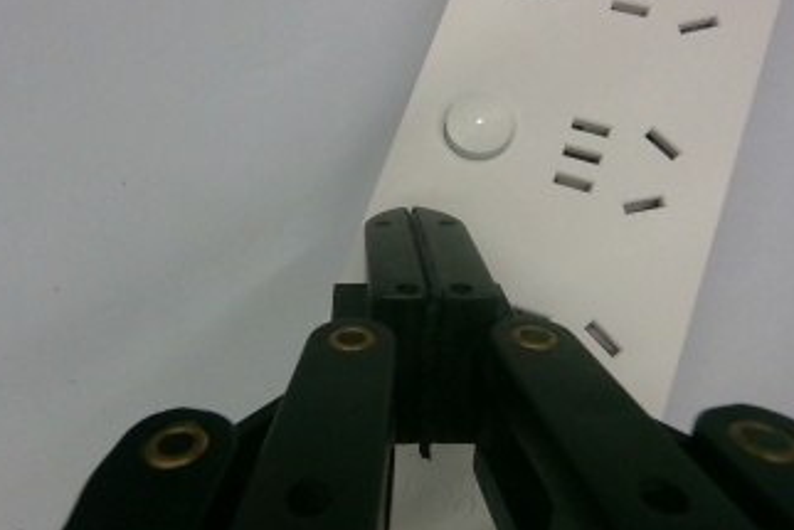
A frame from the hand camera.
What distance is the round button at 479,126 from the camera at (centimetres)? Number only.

12.0

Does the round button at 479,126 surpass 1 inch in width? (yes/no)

no

